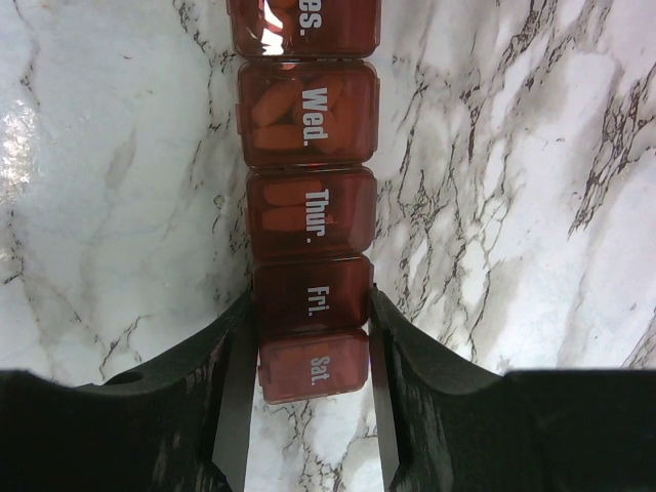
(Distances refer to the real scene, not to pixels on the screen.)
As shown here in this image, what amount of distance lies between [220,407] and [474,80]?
13.8 cm

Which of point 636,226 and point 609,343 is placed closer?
point 636,226

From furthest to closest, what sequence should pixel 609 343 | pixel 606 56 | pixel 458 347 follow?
pixel 609 343 > pixel 458 347 > pixel 606 56

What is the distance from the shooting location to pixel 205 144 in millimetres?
128

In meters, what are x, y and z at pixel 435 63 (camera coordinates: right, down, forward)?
(0.037, -0.066, 0.142)

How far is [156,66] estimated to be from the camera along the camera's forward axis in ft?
0.382

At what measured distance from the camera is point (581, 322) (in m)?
0.221

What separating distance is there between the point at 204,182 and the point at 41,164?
4.6 centimetres

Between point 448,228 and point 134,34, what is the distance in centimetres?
13.0

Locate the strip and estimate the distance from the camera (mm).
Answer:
(311, 216), 122 mm

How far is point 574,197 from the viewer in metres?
0.186

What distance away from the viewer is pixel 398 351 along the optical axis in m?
0.089

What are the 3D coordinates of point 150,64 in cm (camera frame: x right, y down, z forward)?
(-5.2, -5.3, 11.6)

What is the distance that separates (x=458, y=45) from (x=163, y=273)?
0.131m

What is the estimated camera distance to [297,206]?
12.0cm

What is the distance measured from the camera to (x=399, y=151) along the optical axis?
0.492 ft

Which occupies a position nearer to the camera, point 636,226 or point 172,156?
point 172,156

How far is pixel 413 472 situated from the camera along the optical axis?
0.246ft
